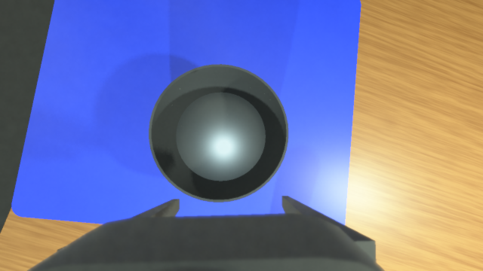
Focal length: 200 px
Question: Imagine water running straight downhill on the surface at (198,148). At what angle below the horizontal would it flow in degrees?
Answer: 0

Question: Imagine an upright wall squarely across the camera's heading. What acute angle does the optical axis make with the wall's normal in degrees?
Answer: 84

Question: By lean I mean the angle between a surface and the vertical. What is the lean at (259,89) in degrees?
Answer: 4

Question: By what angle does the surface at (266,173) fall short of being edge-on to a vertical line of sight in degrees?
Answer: 4

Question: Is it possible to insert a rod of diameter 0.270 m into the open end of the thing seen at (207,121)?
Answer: No.

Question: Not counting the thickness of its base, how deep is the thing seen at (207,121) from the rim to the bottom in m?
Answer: 0.063

